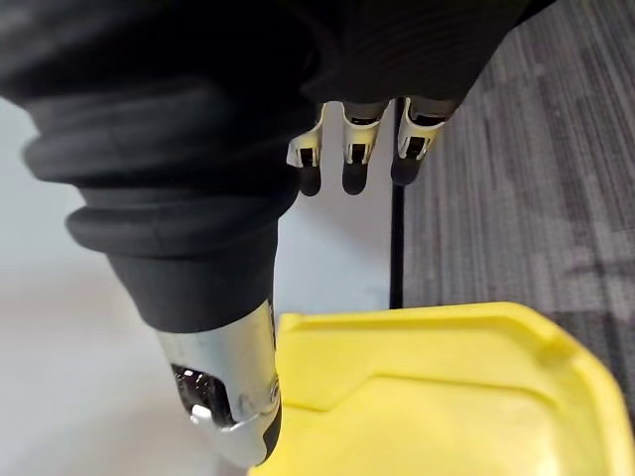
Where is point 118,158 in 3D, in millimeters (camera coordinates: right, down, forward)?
(-29, -14, 45)

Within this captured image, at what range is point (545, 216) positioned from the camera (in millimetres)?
601

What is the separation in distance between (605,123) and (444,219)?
13.65 inches

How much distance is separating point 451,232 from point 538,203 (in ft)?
0.591

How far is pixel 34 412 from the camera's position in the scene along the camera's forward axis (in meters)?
0.292

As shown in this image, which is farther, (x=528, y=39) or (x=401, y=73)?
(x=528, y=39)

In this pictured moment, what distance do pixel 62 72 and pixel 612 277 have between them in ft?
2.319

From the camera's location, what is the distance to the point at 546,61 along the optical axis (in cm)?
69.6

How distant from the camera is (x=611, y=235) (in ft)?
1.679

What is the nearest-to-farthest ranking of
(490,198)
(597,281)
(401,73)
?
1. (401,73)
2. (597,281)
3. (490,198)

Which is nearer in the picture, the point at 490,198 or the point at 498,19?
the point at 498,19

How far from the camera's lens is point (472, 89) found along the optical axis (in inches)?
32.73

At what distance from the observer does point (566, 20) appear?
2.260ft

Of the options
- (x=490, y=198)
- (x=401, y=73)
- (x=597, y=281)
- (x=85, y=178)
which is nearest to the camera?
(x=85, y=178)

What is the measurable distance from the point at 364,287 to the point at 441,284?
0.609 ft

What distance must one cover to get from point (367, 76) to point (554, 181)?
73.2 cm

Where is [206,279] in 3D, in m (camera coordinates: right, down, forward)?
(-0.018, 0.005, 0.053)

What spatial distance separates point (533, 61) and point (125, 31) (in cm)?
98.6

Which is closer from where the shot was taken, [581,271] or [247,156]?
[247,156]

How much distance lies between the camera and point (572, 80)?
2.100ft

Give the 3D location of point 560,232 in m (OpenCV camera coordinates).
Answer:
(0.478, -0.032, 0.573)

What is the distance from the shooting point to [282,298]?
53.0 cm

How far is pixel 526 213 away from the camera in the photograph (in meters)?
0.628
